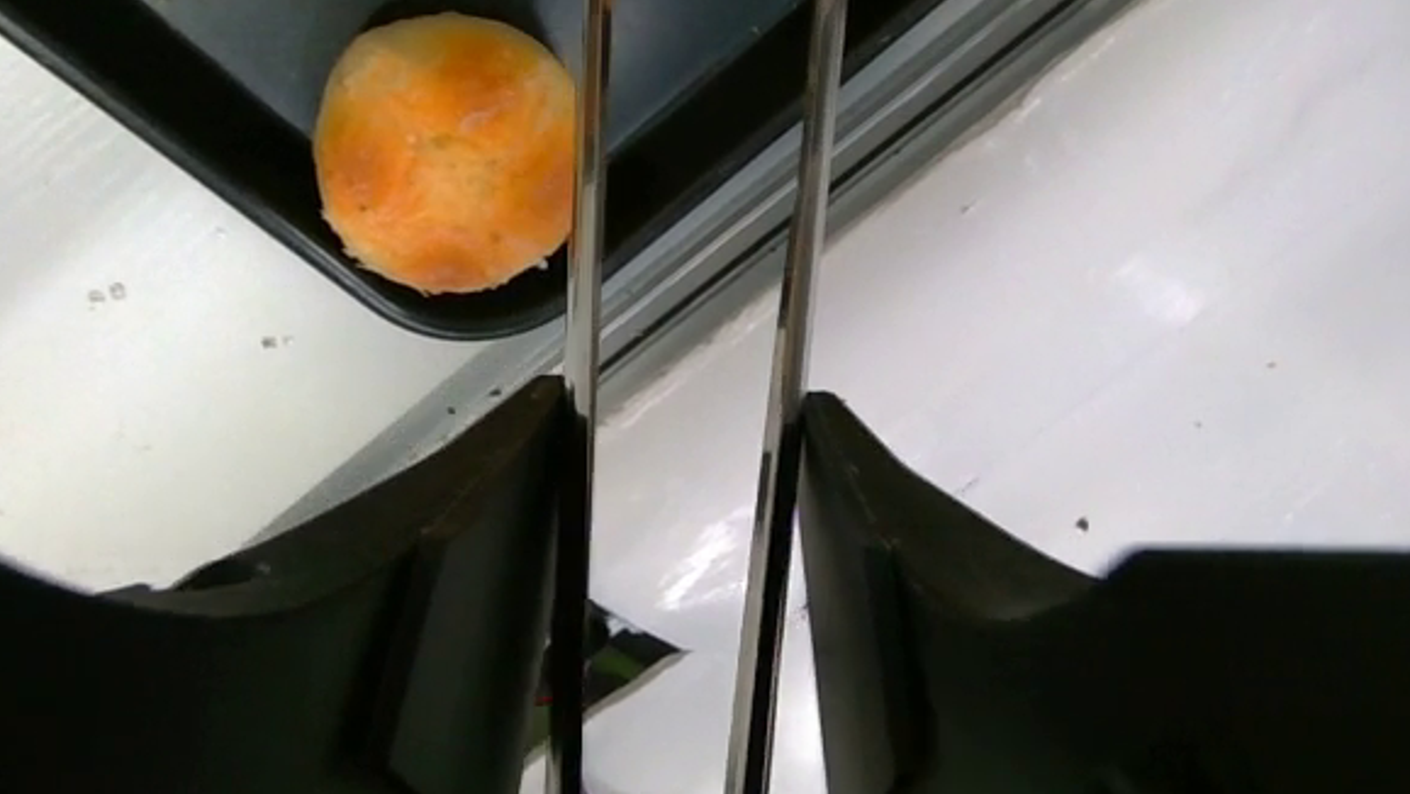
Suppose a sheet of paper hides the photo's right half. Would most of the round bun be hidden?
no
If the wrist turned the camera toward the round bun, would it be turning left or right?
left
